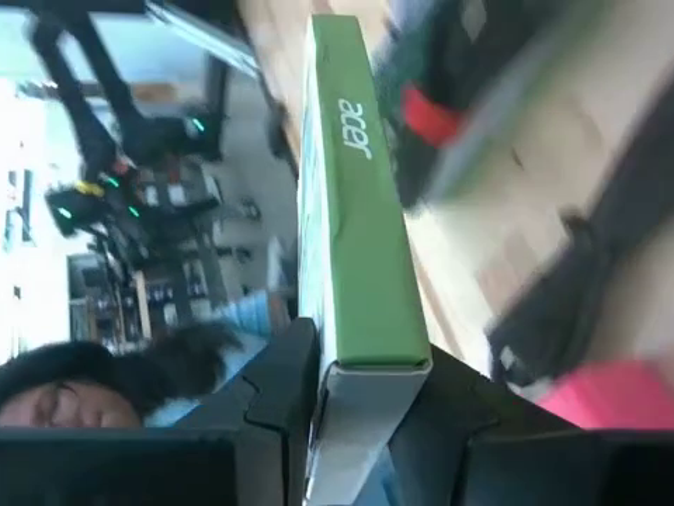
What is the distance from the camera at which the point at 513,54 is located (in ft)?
0.526

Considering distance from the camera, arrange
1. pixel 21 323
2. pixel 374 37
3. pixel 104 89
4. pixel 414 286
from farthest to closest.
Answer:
pixel 21 323 > pixel 104 89 > pixel 374 37 > pixel 414 286

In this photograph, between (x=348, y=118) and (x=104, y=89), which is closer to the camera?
(x=348, y=118)

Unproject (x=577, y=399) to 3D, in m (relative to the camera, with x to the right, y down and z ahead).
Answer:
(0.076, 0.047, 0.151)

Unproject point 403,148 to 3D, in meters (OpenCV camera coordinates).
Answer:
(0.028, -0.045, 0.200)

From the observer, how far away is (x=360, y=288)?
0.251ft

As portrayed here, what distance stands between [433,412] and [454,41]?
14.4 centimetres

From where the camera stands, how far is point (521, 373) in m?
0.192

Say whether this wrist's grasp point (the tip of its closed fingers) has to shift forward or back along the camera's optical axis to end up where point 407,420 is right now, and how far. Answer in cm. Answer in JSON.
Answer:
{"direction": "back", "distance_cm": 2.8}

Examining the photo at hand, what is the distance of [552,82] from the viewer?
17.9 centimetres

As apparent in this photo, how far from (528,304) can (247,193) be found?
11.738 ft

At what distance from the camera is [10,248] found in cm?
386.2

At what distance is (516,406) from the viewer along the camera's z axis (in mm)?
66

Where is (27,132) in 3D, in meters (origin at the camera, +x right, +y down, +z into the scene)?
(-2.887, -1.121, 3.995)

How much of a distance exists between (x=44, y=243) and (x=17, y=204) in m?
0.416

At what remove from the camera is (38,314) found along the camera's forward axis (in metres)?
3.885

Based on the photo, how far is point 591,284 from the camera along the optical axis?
16.0 cm

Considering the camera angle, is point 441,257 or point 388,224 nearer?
point 388,224

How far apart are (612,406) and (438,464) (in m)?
0.104

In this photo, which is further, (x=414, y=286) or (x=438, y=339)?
(x=438, y=339)

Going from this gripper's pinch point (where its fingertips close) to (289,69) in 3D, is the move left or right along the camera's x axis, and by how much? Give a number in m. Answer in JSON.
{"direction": "left", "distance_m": 0.046}

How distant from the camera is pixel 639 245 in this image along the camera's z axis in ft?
0.505

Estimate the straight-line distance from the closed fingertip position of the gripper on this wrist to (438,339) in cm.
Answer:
16.6

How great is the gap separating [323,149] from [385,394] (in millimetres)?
52

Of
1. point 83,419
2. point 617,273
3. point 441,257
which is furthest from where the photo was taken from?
point 83,419

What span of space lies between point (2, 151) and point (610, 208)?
4941 mm

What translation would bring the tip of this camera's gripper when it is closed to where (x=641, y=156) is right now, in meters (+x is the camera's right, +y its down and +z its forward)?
(0.088, -0.048, 0.032)
